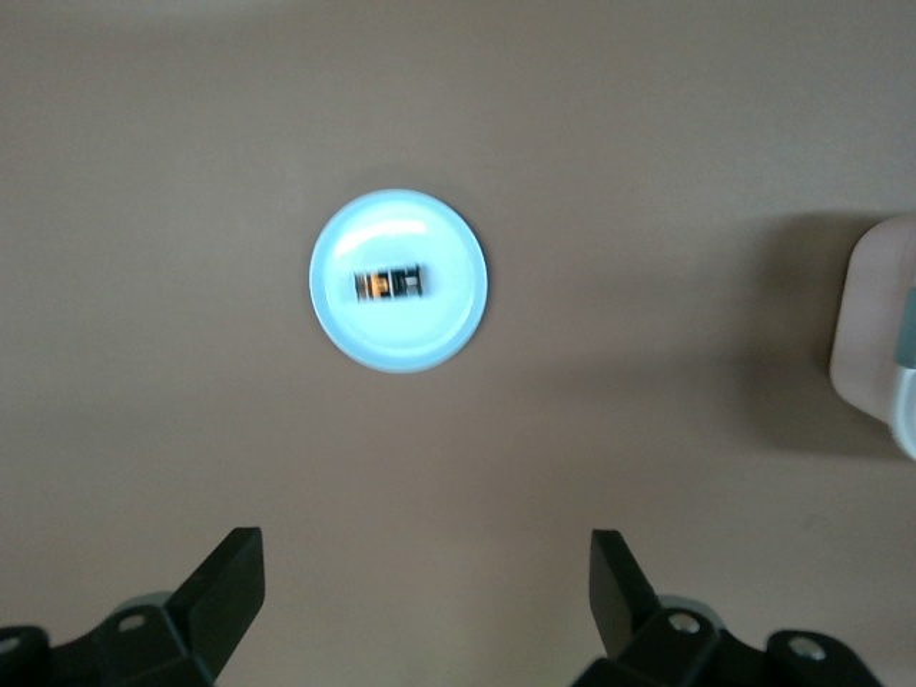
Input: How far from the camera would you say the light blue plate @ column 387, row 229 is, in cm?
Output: 57.6 centimetres
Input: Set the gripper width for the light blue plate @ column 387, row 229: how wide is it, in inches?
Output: 7.3 inches
